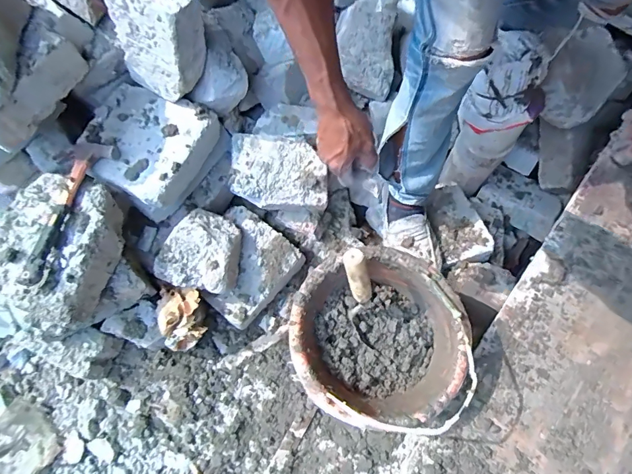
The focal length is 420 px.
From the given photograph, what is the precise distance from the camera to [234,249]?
2.704 feet

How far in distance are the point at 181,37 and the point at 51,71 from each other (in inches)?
8.55

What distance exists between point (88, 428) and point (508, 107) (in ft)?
3.337

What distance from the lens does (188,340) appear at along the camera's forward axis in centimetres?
79.4

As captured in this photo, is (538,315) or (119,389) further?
(119,389)

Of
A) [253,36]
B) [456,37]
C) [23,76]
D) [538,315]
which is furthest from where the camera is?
[253,36]

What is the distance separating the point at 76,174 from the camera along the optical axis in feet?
2.492

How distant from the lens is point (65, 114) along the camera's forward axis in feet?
2.624

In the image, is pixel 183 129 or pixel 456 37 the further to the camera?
pixel 183 129

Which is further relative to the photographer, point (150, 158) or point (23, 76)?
point (150, 158)

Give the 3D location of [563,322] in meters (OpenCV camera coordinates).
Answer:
(0.446, 0.154, 0.732)

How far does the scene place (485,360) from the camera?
2.414ft

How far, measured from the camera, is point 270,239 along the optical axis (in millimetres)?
872

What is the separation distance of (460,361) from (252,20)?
80.5cm

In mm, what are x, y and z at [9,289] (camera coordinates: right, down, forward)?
(-493, 85, 715)

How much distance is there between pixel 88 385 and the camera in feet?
2.914

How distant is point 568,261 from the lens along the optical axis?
0.766m

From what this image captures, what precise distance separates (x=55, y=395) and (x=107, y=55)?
26.90 inches

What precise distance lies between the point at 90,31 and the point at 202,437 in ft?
2.543

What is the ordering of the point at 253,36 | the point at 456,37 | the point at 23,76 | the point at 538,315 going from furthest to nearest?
1. the point at 253,36
2. the point at 538,315
3. the point at 23,76
4. the point at 456,37

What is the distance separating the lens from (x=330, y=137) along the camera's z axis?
0.522 metres

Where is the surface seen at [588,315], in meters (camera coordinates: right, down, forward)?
(0.489, 0.141, 0.727)

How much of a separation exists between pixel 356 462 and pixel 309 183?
0.543 m
